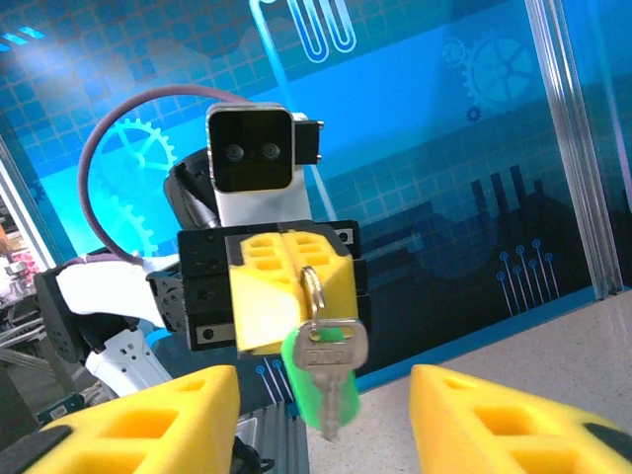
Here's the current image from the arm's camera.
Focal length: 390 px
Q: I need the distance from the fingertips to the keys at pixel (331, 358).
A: About 11 mm.
